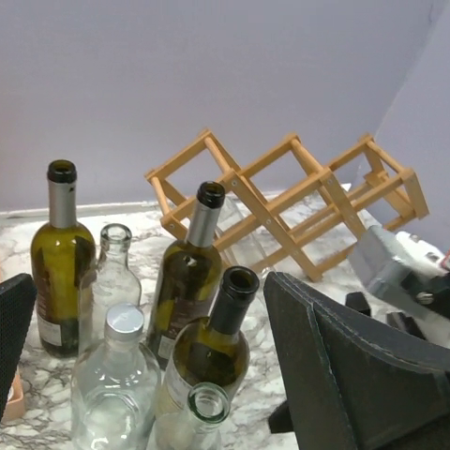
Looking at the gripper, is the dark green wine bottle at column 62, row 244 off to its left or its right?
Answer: left
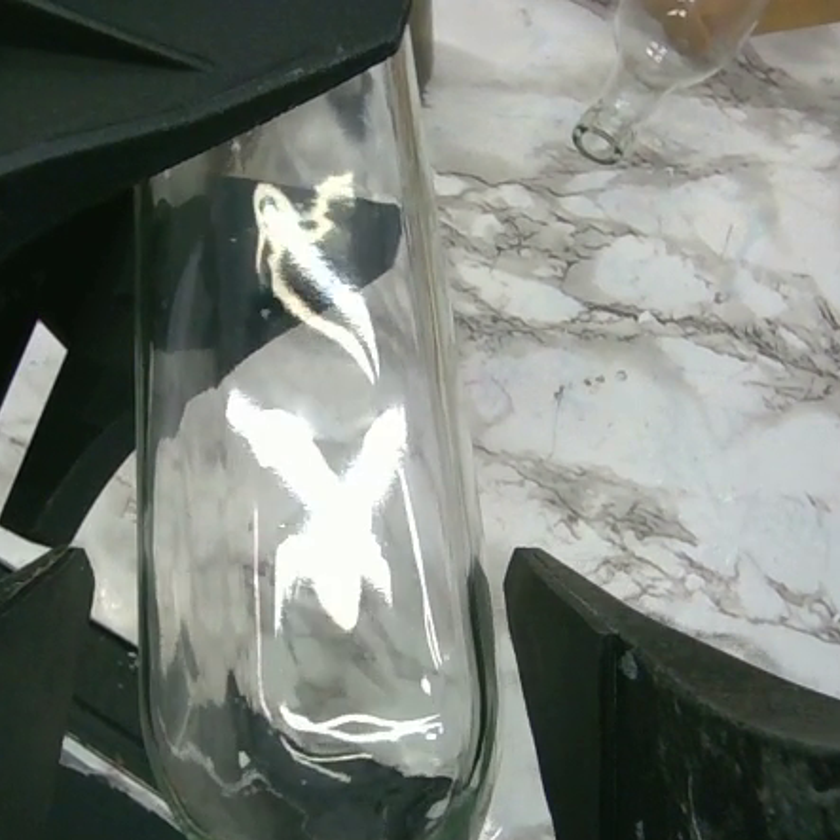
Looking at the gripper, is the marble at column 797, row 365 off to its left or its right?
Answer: right
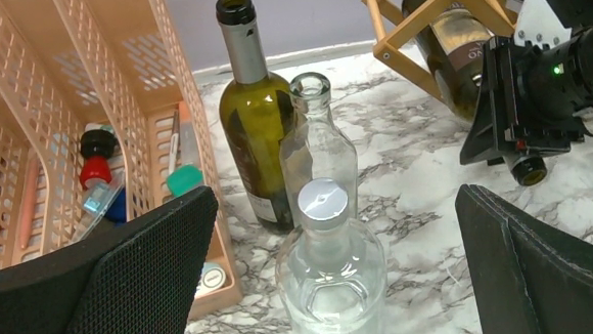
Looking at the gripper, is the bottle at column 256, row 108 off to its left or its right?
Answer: left
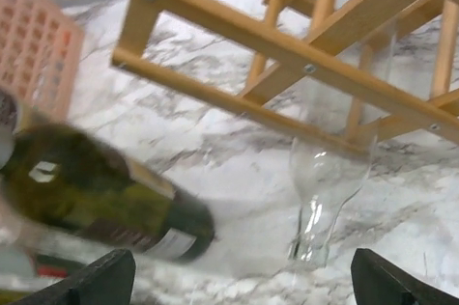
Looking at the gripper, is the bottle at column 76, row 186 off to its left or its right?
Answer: left
